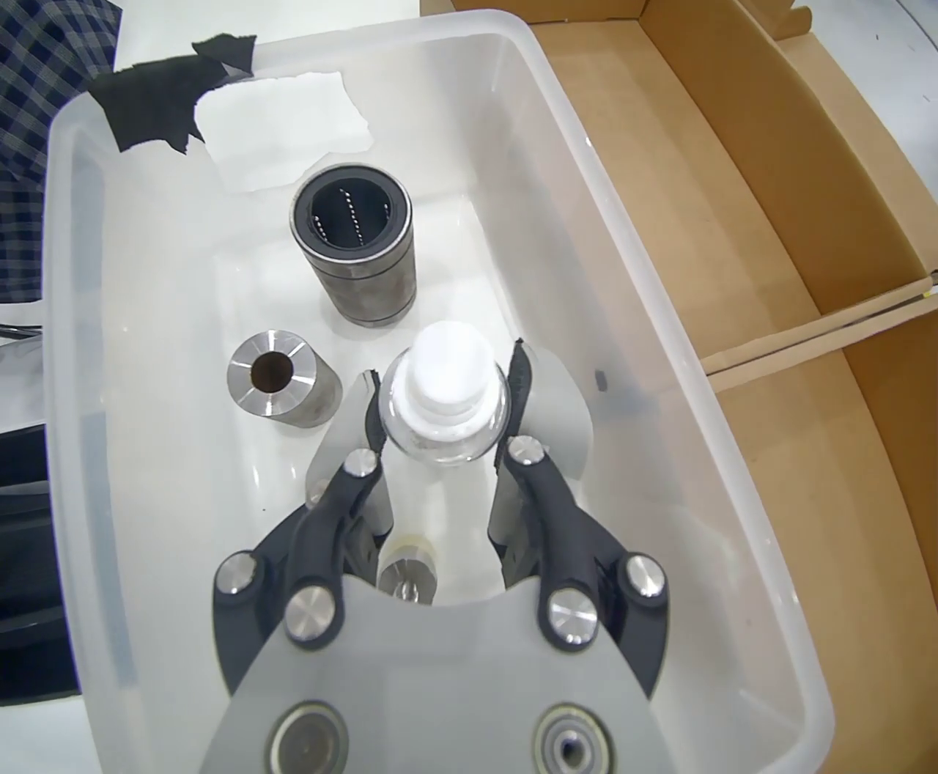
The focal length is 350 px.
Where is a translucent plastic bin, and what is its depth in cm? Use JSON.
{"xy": [164, 267], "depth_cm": 18.9}
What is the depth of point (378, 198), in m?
0.15
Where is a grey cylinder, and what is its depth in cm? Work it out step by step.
Location: (278, 377)
Endpoints: (274, 419), (297, 336)
Apparent size = √((297 - 274)² + (419 - 336)²) = 86 px
Actual size ≈ 3.7 cm
Depth = focal length × actual size / apparent size = 350 × 3.7 / 86 = 15.1 cm
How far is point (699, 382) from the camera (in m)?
0.11
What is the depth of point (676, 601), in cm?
13.6
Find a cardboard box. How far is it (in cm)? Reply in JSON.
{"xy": [783, 218], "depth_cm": 23.1}
